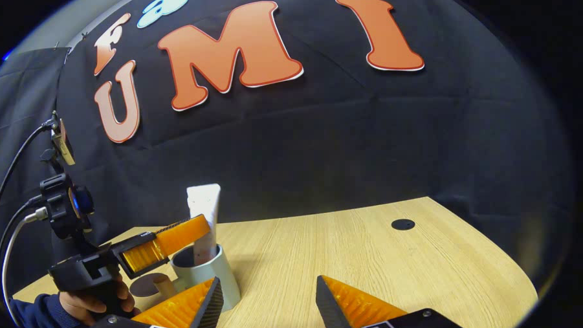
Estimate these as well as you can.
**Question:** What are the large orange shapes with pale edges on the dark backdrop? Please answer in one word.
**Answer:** Letters

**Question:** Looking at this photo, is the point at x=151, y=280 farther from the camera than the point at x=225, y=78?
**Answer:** No.

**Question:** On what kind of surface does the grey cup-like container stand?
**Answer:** It stands on a light wood-grain tabletop.

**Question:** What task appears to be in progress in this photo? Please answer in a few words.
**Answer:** Handling a white tube at a cup

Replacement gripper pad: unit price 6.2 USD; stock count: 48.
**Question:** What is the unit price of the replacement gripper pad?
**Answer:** The unit price of the replacement gripper pad is 6.2 USD.

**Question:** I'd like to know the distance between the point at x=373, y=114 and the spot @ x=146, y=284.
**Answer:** About 63.3 centimeters.

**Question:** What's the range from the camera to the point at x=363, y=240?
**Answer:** About 34.7 centimeters.

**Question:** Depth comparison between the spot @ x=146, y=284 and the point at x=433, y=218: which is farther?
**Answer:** The point at x=433, y=218.

